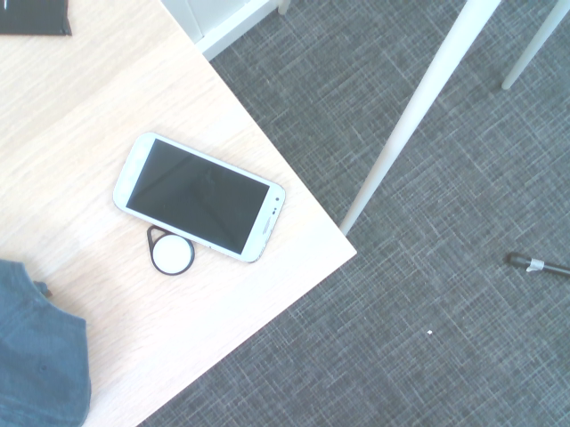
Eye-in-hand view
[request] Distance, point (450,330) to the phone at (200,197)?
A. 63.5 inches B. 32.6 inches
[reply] B
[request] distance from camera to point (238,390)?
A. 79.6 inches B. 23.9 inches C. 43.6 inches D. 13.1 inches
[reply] C
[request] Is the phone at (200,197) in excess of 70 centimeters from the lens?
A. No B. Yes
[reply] A
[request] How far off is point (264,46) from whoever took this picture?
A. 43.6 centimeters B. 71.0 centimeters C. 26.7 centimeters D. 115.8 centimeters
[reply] D
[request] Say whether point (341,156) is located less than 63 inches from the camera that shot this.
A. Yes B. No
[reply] A
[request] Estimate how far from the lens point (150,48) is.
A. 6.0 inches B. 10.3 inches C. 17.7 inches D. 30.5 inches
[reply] C
